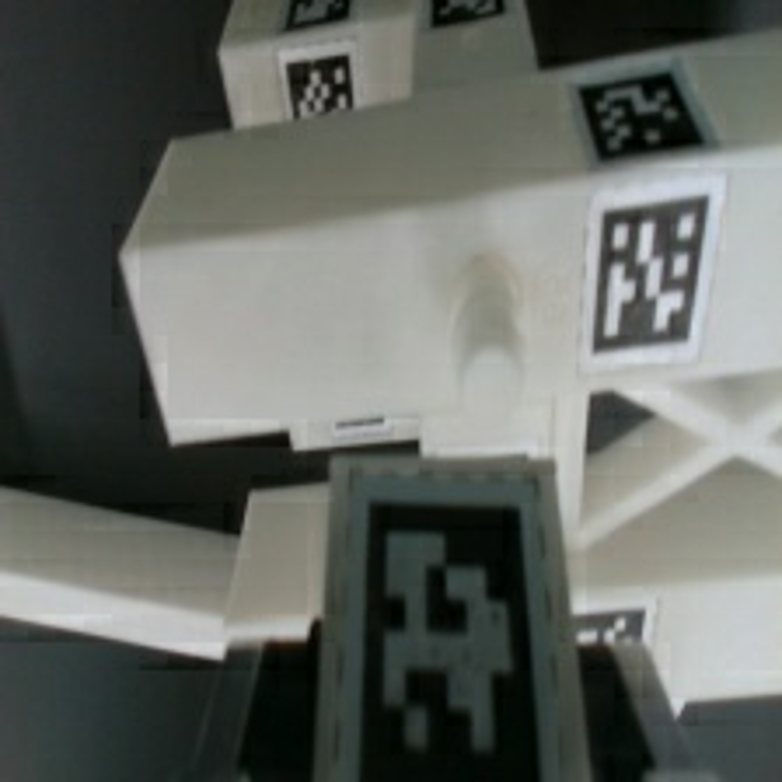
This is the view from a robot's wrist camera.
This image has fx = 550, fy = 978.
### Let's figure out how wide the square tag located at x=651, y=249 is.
approximately 0.024 meters

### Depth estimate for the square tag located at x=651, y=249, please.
approximately 0.108 meters

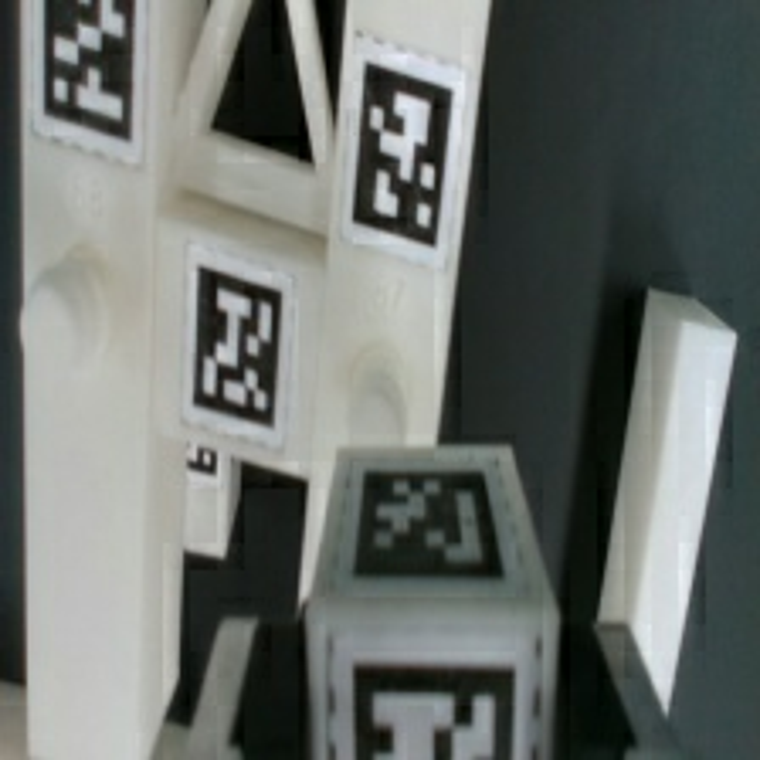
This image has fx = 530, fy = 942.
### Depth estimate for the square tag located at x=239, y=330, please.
approximately 0.130 meters

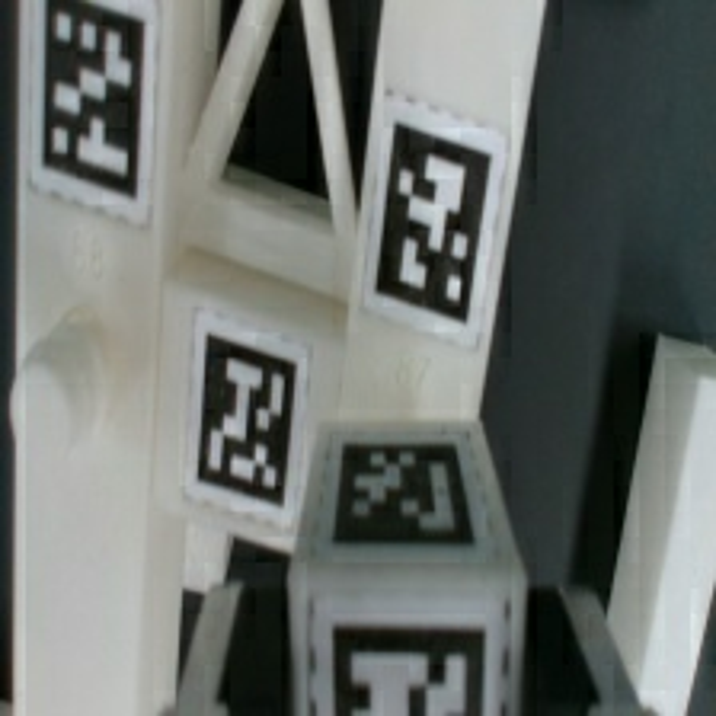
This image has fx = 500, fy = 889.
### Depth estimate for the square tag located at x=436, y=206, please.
approximately 0.104 meters

